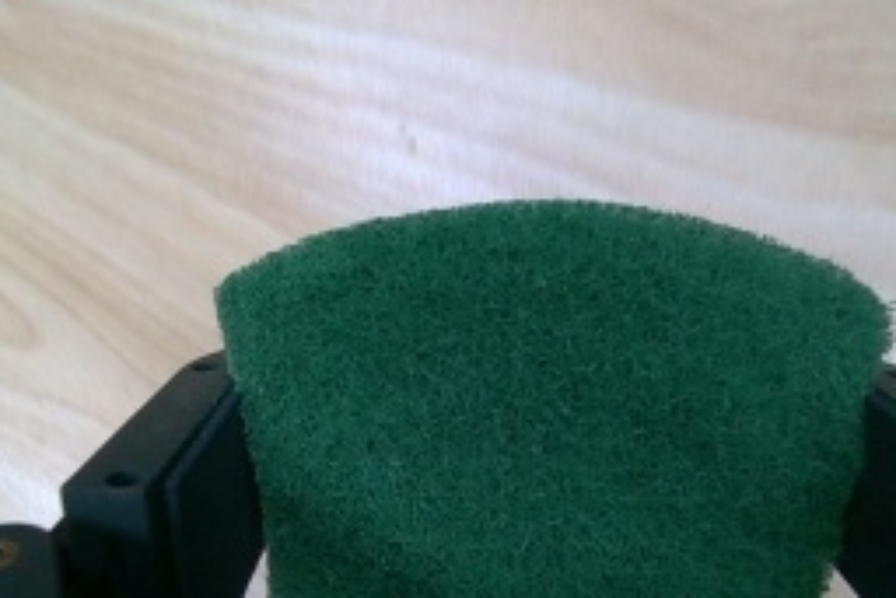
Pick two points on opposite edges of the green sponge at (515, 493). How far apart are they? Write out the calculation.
Physical size ≈ 6.6 cm
Edges: (264, 493), (848, 493)
Size in the image = 848 - 264 = 584 px
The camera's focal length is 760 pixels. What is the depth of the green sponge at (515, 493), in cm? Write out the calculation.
Distance from the camera = focal length · physical size / size in the image = 760 · 6.6 / 584 = 8.6 cm
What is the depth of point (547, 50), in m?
0.176
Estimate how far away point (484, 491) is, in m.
0.081
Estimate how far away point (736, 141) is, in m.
0.168
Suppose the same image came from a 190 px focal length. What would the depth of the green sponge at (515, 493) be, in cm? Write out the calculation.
Distance from the camera = focal length · physical size / size in the image = 190 · 6.6 / 584 = 2.1 cm
